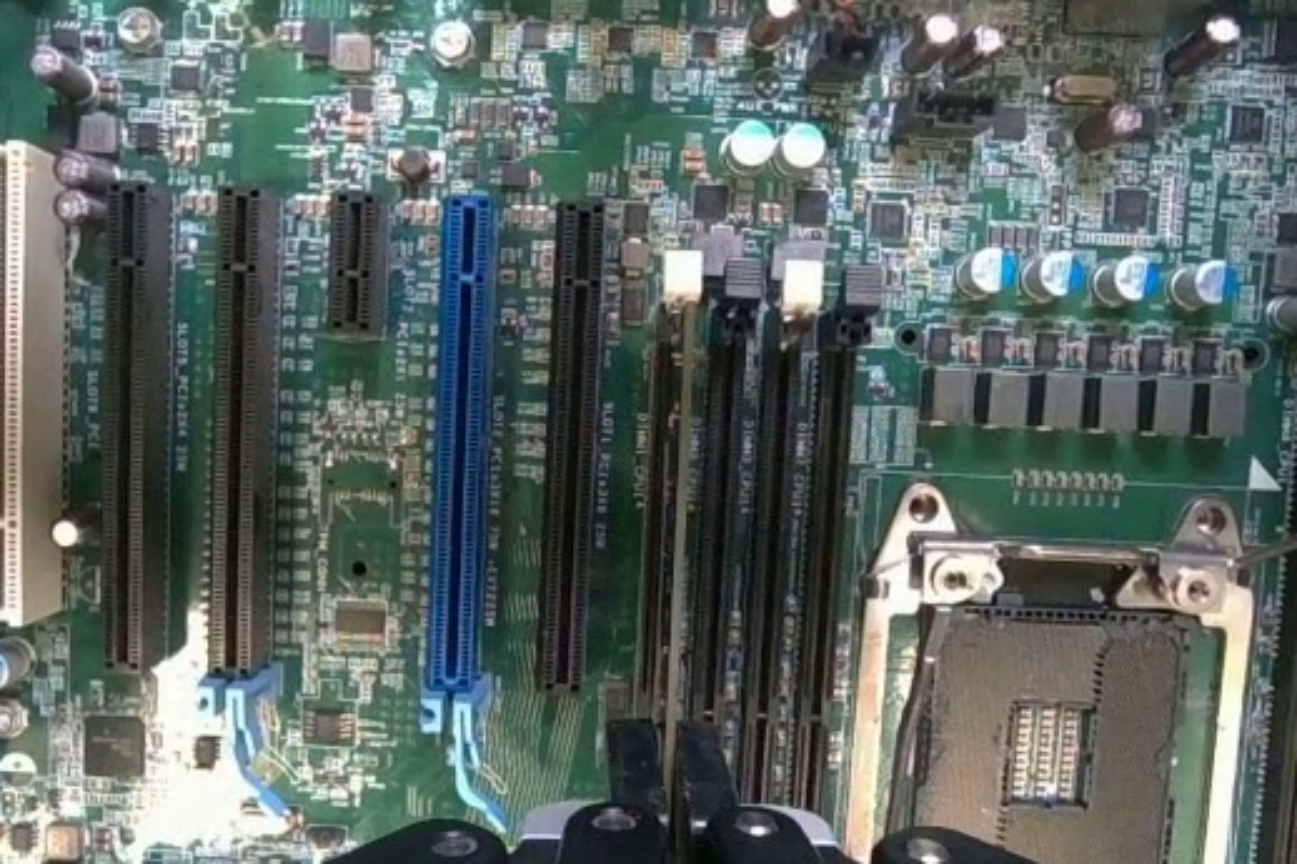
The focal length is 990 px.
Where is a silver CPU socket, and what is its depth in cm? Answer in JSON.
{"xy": [1042, 714], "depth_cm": 18.9}
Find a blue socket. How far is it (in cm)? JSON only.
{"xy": [456, 439], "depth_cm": 18.1}
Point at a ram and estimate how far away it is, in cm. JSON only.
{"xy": [664, 517], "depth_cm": 18.6}
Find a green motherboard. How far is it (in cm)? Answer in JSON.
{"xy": [384, 492], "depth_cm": 18.7}
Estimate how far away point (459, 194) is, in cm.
17.4
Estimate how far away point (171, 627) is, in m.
0.187
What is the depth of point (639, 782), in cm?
12.8
